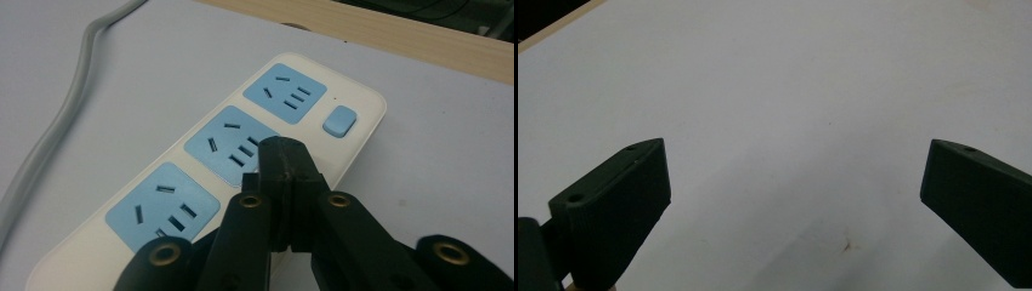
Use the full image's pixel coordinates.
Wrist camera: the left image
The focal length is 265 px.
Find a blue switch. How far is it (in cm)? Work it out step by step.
Position in the image: (339, 119)
Edges: (330, 114), (350, 127)
Span in the image = √((350 − 330)² + (127 − 114)²) = 24 px
True span ≈ 1.2 cm
Depth = focal length × true span ÷ span in the image = 265 × 1.2 ÷ 24 = 13.2 cm
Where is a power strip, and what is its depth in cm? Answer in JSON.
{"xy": [183, 201], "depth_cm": 10.7}
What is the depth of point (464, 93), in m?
0.179
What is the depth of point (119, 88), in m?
0.184
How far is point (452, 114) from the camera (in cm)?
17.0
